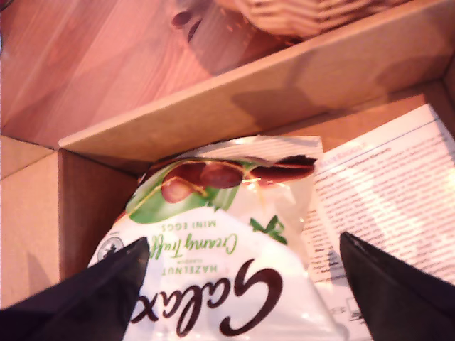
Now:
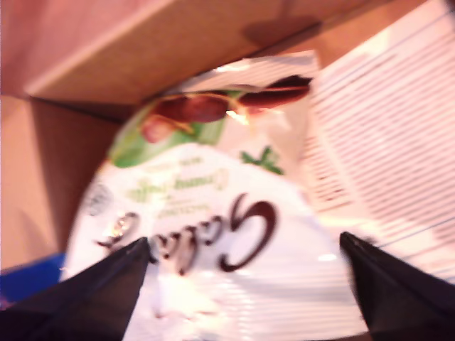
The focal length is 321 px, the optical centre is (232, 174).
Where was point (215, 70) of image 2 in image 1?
[231, 141]
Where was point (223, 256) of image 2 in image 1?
[225, 320]
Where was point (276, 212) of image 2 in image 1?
[279, 280]
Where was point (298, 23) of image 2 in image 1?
[307, 112]
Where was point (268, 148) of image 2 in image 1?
[274, 218]
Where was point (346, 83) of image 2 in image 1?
[345, 167]
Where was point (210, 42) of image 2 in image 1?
[230, 120]
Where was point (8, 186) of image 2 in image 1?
[23, 226]
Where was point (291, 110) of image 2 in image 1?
[296, 186]
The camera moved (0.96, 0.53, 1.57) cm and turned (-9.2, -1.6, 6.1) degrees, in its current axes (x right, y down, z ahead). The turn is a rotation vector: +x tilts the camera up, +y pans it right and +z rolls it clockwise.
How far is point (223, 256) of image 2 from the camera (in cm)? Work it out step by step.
Same point in image 1: (225, 320)
Lens distortion: small
With the camera's turn undone = (225, 320) rotated by (9.2, 1.6, -6.1) degrees = (246, 261)
Shift in x = 246 − 223 = 23 px
Pixels from centre = 246 − 232 = 14 px
Depth = (focal length × move right − pixels from centre × move ahead) / shift = (321 × 0.96 − 14 × 1.57) / 23 = (308.16 − 21.98) / 23 = 286.18 / 23 = 12.4 cm
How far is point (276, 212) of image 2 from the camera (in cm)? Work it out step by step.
Same point in image 1: (279, 280)
Lens distortion: small
With the camera's turn undone = (279, 280) rotated by (9.2, 1.6, -6.1) degrees = (294, 220)
Shift in x = 294 − 276 = 18 px
Pixels from centre = 294 − 232 = 62 px
Depth = (focal length × move right − pixels from centre × move ahead) / shift = (321 × 0.96 − 62 × 1.57) / 18 = (308.16 − 97.34) / 18 = 210.82 / 18 = 11.7 cm
